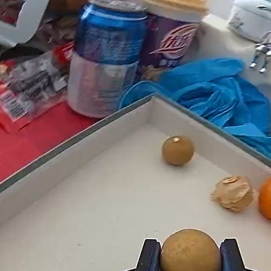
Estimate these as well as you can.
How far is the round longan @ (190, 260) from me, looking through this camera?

Approximately 99 millimetres.

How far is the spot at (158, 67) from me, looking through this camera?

Approximately 295 millimetres.

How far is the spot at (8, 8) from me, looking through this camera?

Approximately 281 millimetres.

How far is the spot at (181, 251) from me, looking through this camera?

Approximately 102 millimetres.

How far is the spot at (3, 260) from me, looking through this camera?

Approximately 153 millimetres.

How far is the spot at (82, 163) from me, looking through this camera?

Approximately 225 millimetres.

